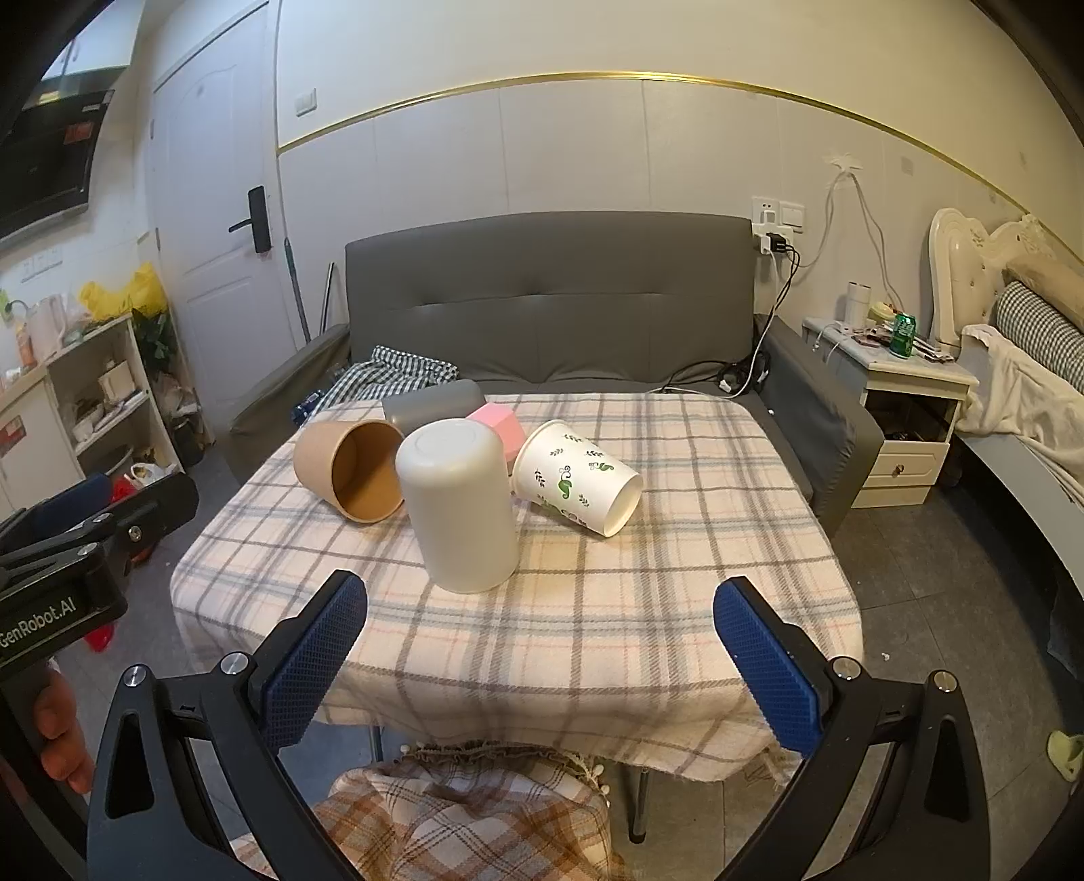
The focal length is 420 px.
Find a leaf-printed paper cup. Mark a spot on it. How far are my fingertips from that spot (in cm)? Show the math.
Where the fingertips would meet: at (545, 571), depth ≈ 12.9 cm
Leaf-printed paper cup: at (562, 472), depth ≈ 29.9 cm
Ahead = object depth − fingertip depth = 29.9 − 12.9 = 17.0 cm
Right of the fingertips ≈ 1.4 cm
Down from the fingertips ≈ -2.4 cm
Total distance = √(ahead² + right² + down²) = √(17.0² + 1.4² + (-2.4)²) = 17.2 cm
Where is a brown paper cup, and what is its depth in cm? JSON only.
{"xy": [363, 490], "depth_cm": 37.7}
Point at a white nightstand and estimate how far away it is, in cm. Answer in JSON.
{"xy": [898, 387], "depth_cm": 74.7}
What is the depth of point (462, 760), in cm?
32.6
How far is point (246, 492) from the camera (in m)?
0.39
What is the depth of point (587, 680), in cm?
21.1
